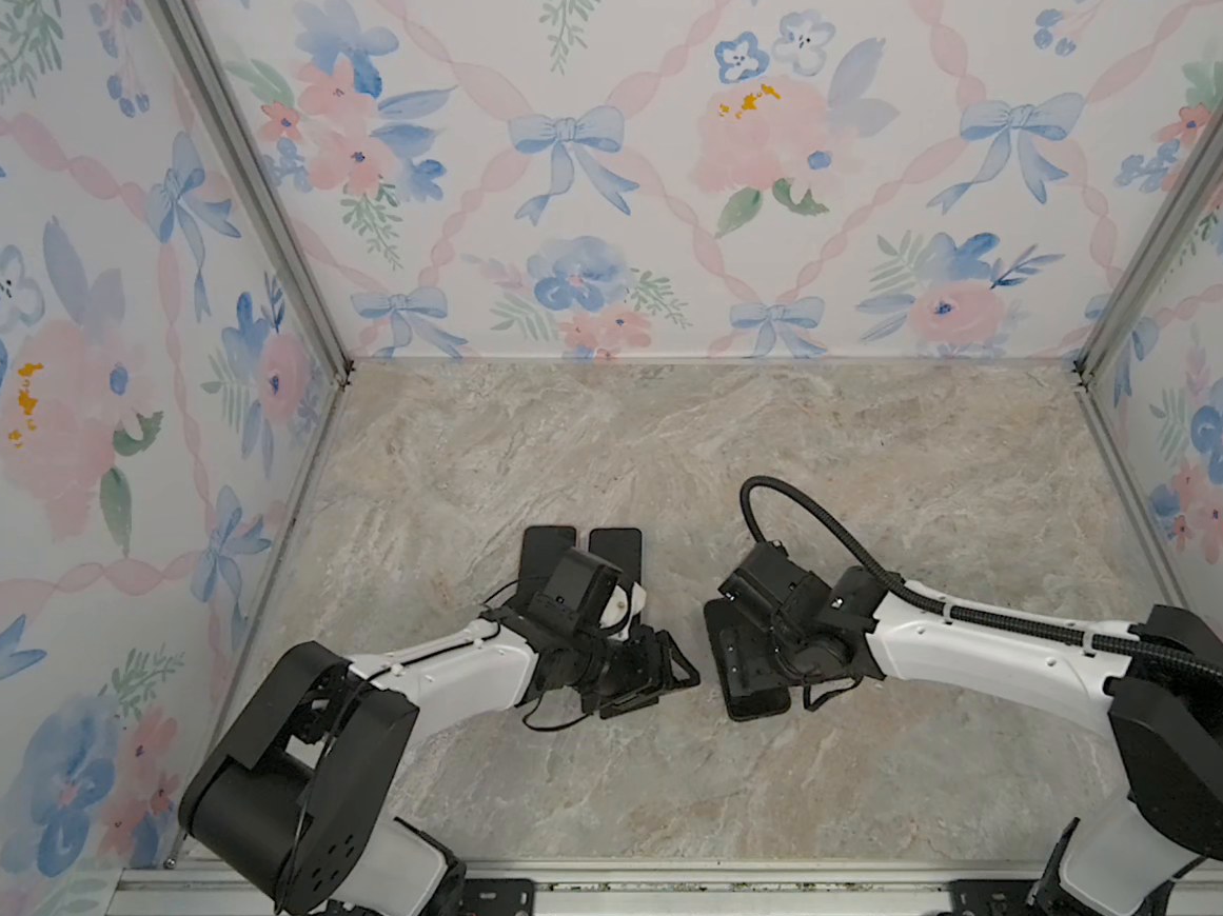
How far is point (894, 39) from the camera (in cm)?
89.9
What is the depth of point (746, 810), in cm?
82.8
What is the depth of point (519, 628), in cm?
66.7
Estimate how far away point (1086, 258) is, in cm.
111.9
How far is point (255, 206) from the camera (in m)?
1.011
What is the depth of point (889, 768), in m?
0.853
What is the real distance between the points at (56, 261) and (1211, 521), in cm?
129.0
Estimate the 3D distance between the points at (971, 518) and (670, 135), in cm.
63.7
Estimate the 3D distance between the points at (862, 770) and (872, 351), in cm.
66.2
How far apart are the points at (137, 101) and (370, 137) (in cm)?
24.6
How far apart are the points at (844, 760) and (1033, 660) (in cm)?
40.2
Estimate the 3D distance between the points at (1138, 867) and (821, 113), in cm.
82.6
